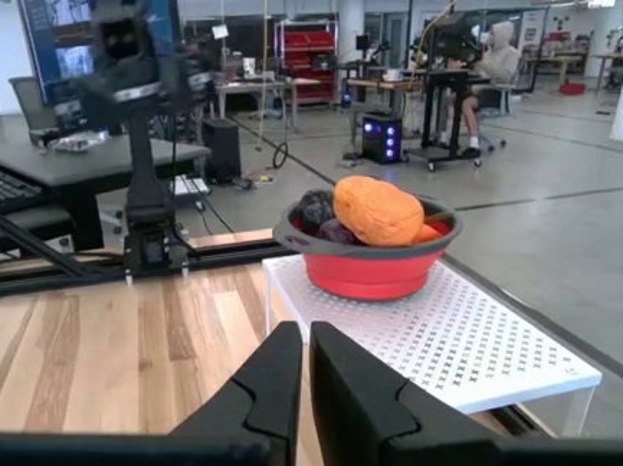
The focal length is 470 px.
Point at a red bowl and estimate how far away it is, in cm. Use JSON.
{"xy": [357, 272], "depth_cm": 47.9}
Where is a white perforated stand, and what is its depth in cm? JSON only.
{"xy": [448, 335], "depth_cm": 45.2}
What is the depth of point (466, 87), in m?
4.53
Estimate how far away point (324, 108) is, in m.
6.12
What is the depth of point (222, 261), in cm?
94.4
